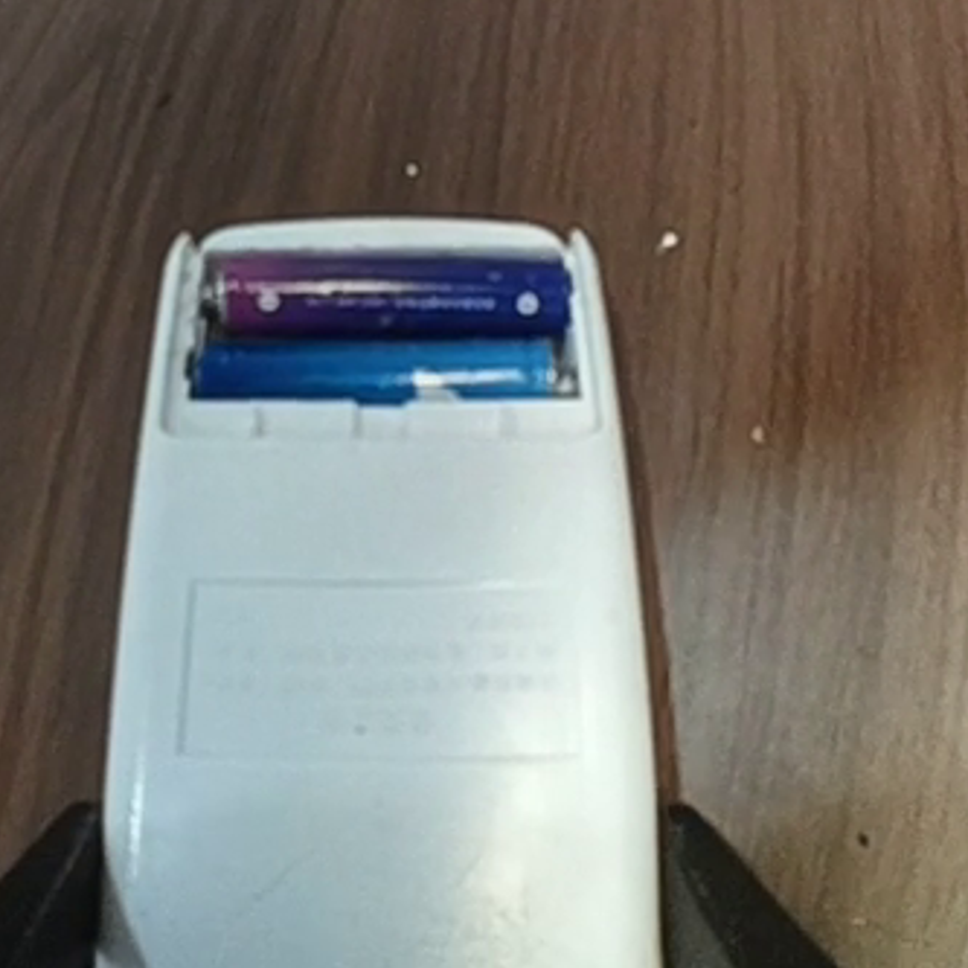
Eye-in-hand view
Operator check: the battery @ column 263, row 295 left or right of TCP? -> left
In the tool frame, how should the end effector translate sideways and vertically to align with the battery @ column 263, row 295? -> left by 1.3 centimetres; up by 4.7 centimetres
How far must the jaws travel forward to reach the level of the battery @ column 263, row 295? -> 4.0 centimetres
